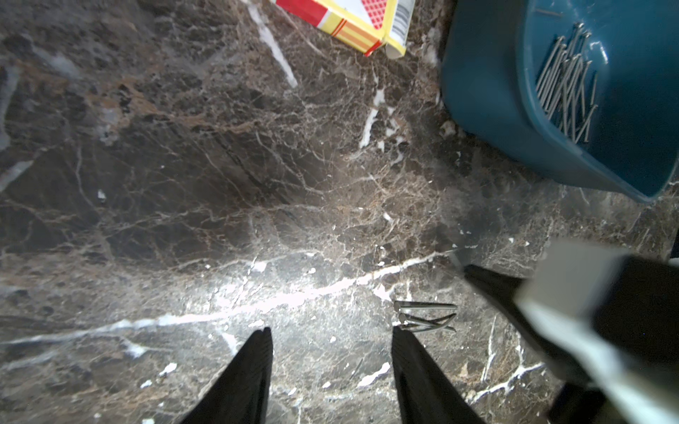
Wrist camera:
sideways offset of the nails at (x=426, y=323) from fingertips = right: 3in
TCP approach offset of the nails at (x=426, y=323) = 3in
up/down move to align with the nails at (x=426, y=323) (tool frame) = down: 3in
